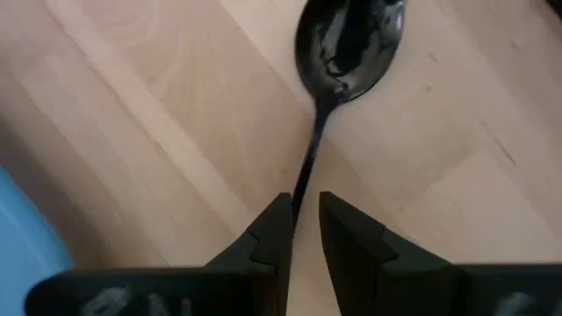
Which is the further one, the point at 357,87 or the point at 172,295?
the point at 357,87

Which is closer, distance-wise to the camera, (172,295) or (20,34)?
(172,295)

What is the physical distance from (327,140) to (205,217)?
0.059 m

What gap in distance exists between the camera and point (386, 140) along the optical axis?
11.8 centimetres

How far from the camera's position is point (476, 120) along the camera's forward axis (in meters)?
0.116

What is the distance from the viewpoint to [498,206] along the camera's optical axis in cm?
11.5

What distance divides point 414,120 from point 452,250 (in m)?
0.056

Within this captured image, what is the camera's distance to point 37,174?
11.9 centimetres

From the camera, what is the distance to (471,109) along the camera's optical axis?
0.379 ft

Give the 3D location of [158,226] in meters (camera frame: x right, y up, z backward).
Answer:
(-0.049, -0.029, -0.115)

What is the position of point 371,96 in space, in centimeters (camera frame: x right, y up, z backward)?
(3.7, 2.4, -11.7)

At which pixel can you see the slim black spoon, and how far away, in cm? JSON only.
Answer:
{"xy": [345, 53], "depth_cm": 10.2}

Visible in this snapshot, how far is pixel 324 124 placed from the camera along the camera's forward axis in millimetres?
114

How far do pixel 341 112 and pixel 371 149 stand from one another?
20mm

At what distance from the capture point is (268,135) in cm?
10.9

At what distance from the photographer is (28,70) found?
4.43 inches

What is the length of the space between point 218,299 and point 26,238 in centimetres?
11.9
